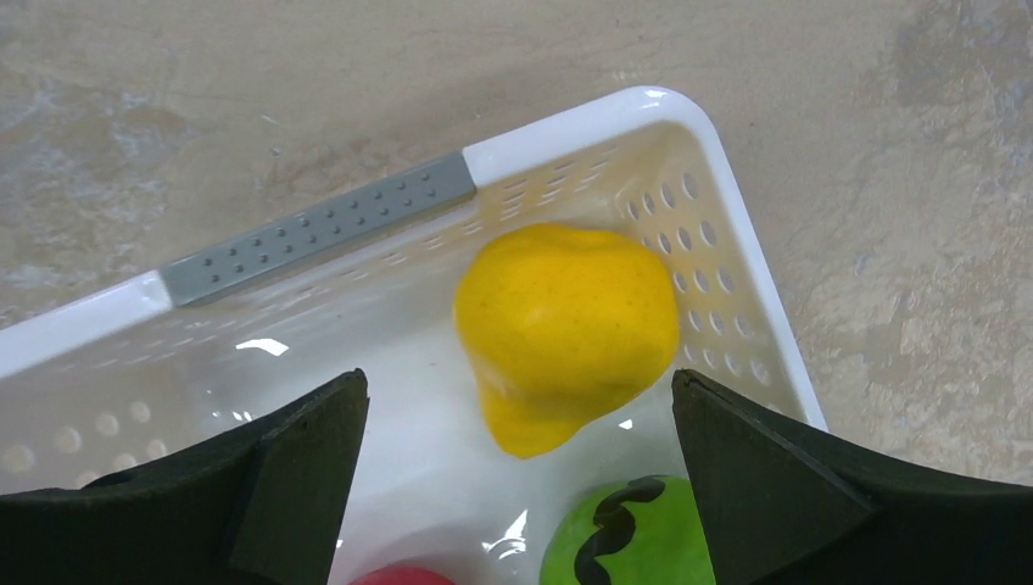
<question>What is the true 3D distance from the green fruit at (x=629, y=541) to the yellow fruit at (x=564, y=295)? Tell me briefly.</question>
<answer>Roughly 7.8 centimetres in a straight line.</answer>
<question>What width must the gripper clear to close on the yellow fruit at (x=564, y=295)? Tell me briefly.</question>
<answer>Close to 6.7 centimetres.</answer>
